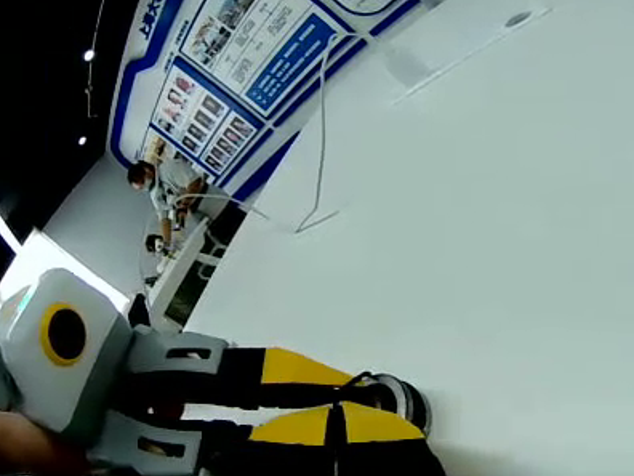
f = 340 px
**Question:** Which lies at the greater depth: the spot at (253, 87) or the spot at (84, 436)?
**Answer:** The spot at (253, 87)

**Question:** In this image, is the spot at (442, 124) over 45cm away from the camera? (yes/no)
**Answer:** No

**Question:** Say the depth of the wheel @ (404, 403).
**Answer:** 12.3cm

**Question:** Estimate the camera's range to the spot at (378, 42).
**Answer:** 198.5cm

